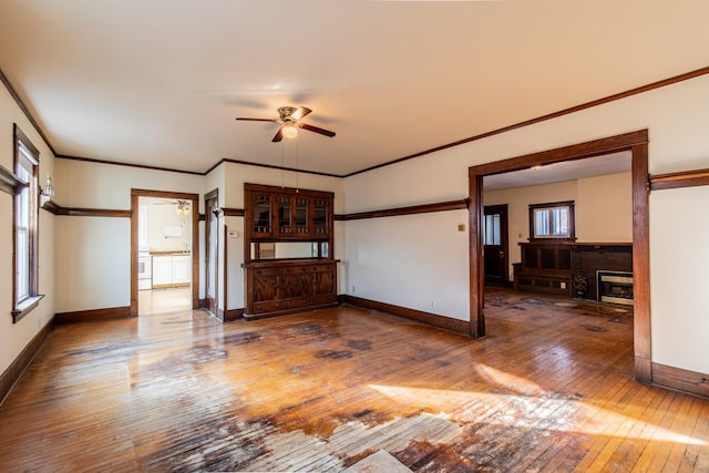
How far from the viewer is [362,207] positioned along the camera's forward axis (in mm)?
6812

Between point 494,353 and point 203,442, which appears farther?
point 494,353

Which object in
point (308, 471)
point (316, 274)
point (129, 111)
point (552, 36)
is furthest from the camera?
point (316, 274)

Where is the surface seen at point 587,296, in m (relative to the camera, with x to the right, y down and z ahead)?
(5.28, 1.35, 7.38)

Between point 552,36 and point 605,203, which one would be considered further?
point 605,203

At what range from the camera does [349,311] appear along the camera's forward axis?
6301 millimetres

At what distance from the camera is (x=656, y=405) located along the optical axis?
2.68 m

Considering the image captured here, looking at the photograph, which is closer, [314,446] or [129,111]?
[314,446]

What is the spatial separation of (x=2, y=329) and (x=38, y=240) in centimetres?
191

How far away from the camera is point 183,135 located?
4441 millimetres

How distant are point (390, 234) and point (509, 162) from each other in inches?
97.9

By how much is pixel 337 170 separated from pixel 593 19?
4.91 meters

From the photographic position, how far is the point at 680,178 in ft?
9.49

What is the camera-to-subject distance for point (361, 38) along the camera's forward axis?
2.38 meters

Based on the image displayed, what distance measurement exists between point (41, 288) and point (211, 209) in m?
2.77

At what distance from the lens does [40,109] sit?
3.59 meters

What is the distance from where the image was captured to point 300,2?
2020mm

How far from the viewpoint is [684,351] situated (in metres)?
2.91

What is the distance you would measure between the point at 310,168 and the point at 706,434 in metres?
6.09

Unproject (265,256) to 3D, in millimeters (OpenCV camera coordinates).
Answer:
(-2240, 501, 8188)

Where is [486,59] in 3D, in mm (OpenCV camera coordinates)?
(1082, -1448, 2664)

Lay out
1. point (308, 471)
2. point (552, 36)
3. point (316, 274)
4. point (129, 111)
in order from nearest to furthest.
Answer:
point (308, 471), point (552, 36), point (129, 111), point (316, 274)

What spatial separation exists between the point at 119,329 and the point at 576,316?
7.75 metres
